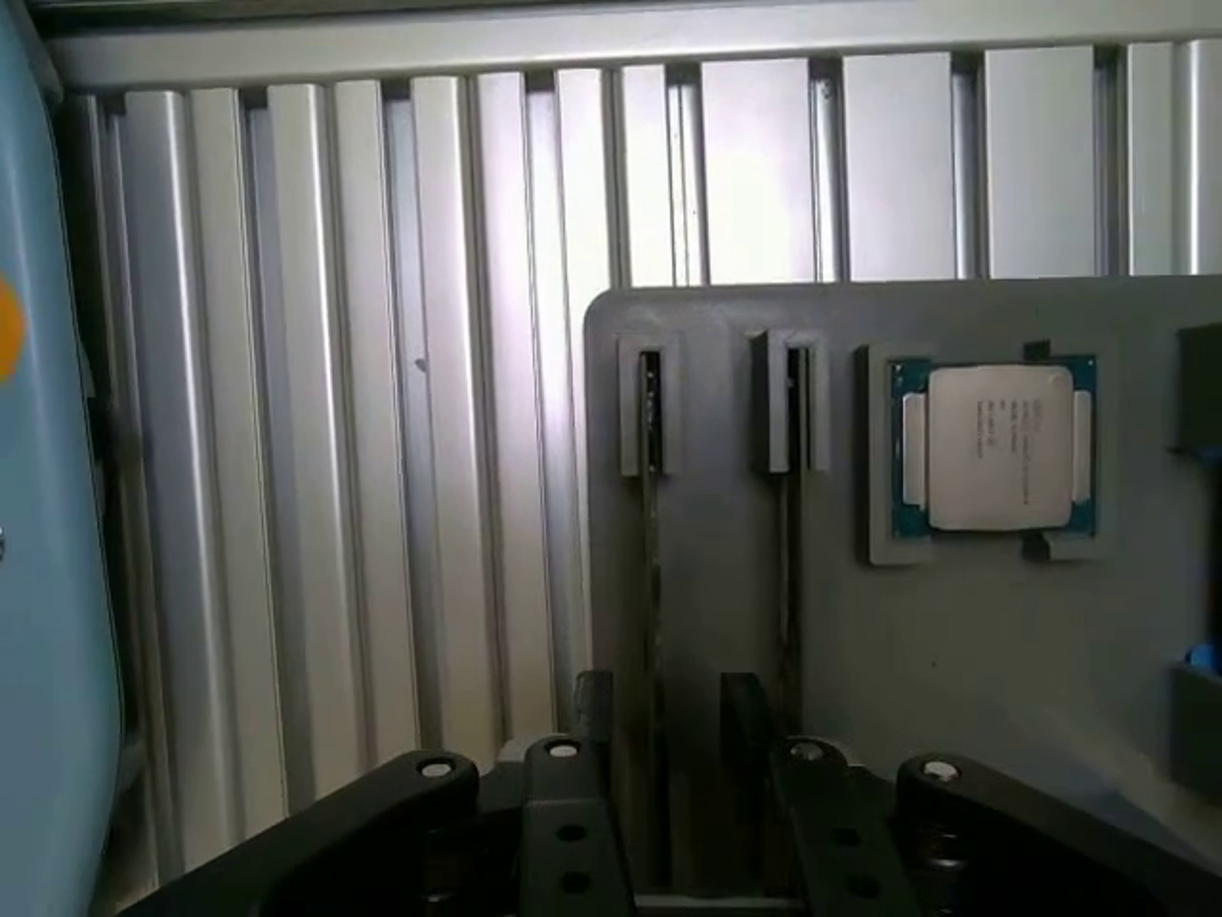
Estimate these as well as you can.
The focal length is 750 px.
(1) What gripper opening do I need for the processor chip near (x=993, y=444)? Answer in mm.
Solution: That'd be about 38 millimeters.
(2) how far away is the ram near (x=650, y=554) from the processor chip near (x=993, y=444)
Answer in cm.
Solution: That's roughly 9.2 centimeters.
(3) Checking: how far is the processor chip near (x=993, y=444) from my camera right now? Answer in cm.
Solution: Around 18.9 centimeters.
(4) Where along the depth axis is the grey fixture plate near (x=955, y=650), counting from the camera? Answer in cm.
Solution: Its depth is about 20.5 centimeters.
